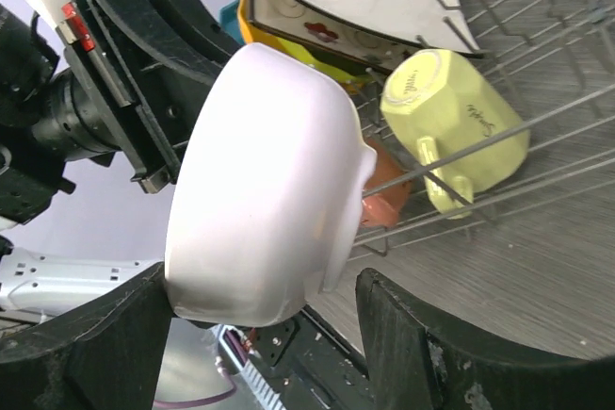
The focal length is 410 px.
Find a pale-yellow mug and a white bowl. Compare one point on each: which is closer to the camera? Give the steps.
Pale-yellow mug: pixel (445, 110), depth ≈ 29.3 cm
White bowl: pixel (280, 159), depth ≈ 11.9 cm
Compare the depths: 11.9 < 29.3
Closer to the camera: white bowl
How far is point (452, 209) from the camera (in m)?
0.322
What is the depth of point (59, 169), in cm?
28.6
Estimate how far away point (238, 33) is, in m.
0.503
